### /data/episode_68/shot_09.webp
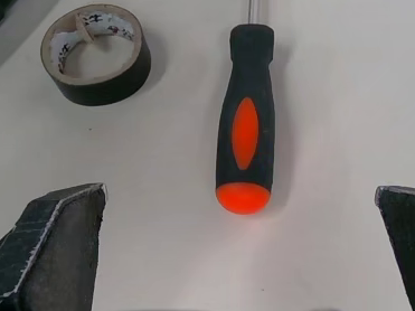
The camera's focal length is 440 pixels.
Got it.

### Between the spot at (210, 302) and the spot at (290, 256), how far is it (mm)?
about 39 mm

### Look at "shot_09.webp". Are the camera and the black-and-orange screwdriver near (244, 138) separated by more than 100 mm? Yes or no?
yes

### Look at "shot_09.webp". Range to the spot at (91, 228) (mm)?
about 94 mm

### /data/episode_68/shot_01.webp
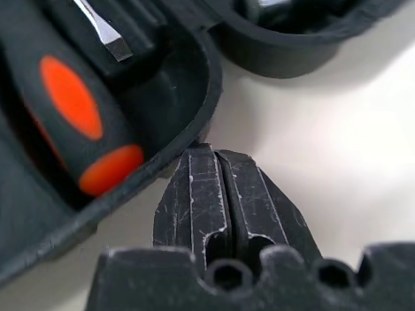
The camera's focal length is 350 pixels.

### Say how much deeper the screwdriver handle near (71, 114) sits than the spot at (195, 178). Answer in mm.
about 24 mm

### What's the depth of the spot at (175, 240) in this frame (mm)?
about 64 mm

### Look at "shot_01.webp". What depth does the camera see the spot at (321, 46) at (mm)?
about 120 mm

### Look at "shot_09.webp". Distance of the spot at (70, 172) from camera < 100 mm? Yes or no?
no

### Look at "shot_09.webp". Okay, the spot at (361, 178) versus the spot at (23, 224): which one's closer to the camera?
the spot at (23, 224)

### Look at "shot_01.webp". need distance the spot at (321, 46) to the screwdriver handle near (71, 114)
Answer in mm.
about 85 mm

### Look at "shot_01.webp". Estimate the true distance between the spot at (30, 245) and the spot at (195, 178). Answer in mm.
about 55 mm

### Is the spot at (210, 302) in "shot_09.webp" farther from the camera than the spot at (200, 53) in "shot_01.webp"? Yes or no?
yes

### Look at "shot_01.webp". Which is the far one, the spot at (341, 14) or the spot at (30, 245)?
the spot at (341, 14)

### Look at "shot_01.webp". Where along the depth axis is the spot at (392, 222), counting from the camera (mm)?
about 122 mm

